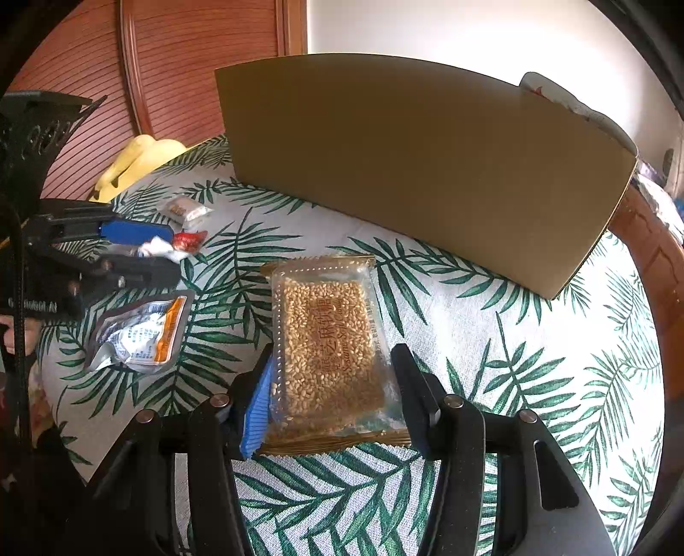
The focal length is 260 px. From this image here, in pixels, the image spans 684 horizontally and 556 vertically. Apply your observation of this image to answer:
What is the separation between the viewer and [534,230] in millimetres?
124

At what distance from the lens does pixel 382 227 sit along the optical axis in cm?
19.5

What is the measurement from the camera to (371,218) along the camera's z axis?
0.638 feet

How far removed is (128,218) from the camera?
221mm

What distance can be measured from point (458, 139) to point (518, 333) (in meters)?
0.120

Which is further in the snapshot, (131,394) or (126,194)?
(126,194)

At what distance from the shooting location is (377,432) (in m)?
0.088

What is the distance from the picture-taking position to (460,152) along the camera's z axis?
12.1 cm

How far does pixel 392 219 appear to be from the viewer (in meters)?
0.184

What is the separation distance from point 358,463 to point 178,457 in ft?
0.281

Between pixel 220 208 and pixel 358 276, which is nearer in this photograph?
pixel 358 276

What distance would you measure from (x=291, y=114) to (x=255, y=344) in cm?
15.4

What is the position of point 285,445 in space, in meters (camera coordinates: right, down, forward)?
(-0.020, 0.064, 0.088)

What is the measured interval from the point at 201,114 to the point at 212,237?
0.867m

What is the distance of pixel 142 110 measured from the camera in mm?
510

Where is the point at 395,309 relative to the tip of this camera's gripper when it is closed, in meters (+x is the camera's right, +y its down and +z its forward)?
(0.033, -0.022, 0.018)

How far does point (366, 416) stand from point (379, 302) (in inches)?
2.85

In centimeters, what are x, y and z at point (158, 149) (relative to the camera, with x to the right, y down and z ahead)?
(-46.9, -35.5, 51.2)

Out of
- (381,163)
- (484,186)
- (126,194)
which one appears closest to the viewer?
(484,186)

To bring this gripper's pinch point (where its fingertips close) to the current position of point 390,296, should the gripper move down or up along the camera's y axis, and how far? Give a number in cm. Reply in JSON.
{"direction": "up", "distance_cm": 2.9}

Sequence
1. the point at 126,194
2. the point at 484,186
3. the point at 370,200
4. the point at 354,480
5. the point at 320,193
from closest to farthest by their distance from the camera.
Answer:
the point at 354,480
the point at 484,186
the point at 370,200
the point at 320,193
the point at 126,194

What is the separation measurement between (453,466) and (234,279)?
155 mm

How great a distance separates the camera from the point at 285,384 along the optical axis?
10.0cm

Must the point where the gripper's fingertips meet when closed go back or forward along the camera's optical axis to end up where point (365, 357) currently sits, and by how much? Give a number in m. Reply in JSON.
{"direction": "back", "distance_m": 0.020}

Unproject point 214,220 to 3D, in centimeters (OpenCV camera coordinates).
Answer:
(-10.4, -5.5, 20.5)

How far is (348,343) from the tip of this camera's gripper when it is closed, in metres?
0.020

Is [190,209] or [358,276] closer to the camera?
[358,276]
